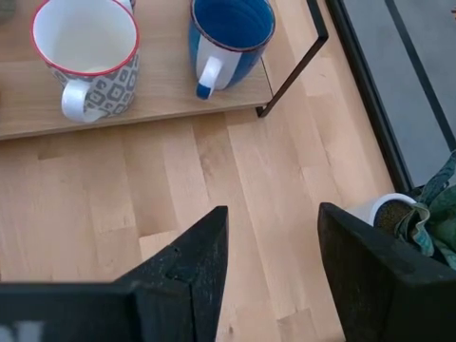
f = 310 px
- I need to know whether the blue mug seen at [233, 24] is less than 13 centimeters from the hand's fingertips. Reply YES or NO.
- NO
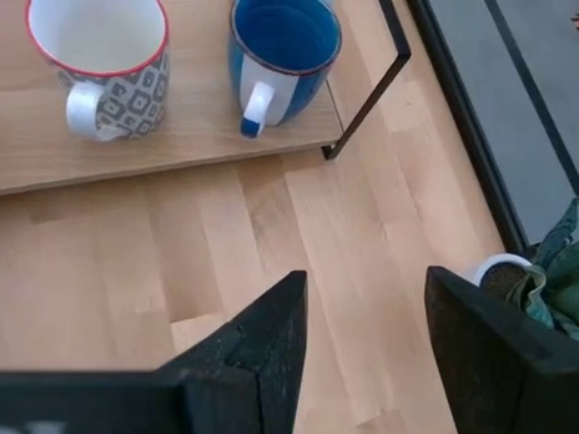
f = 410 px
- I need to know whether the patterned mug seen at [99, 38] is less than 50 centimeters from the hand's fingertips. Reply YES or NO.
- YES
